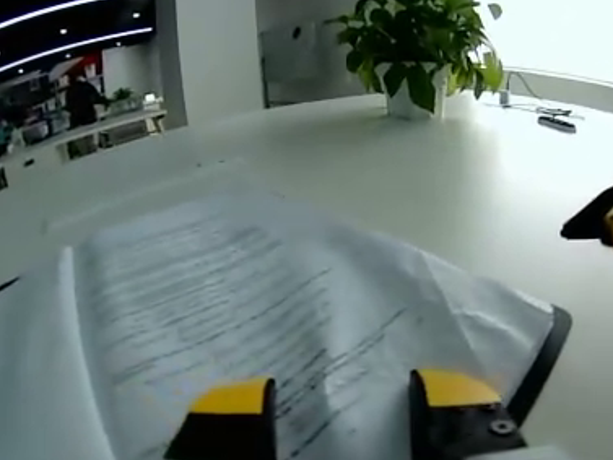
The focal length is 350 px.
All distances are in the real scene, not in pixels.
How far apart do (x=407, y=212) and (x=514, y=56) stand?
221.9cm

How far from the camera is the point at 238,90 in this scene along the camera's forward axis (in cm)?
275.7

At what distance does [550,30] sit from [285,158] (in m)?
2.14

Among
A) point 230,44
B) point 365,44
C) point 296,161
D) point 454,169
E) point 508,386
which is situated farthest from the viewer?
point 230,44

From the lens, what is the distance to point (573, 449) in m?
0.08

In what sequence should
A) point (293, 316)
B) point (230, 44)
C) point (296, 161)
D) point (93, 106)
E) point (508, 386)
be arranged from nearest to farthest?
point (508, 386) → point (293, 316) → point (296, 161) → point (230, 44) → point (93, 106)

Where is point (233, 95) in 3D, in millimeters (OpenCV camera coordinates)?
(-645, -1149, 2741)

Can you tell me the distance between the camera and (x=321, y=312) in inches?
6.21

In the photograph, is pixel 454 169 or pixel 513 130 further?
pixel 513 130

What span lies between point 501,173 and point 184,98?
263.8 centimetres

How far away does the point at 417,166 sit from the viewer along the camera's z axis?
385 millimetres

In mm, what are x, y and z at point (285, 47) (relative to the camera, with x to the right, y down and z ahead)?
(-247, -1827, 3109)

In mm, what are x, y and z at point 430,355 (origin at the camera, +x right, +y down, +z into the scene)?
(47, 49, 121)

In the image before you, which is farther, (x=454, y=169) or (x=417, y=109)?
(x=417, y=109)

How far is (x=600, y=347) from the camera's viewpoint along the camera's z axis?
0.375 feet

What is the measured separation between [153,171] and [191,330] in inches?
16.34

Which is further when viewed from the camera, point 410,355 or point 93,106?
point 93,106

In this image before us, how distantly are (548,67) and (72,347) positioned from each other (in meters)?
2.41

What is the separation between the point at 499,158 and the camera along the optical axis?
0.40m

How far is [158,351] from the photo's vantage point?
5.57 inches

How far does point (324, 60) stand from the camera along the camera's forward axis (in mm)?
2919

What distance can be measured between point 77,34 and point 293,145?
664.7cm

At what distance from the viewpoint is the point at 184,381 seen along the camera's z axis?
0.13m
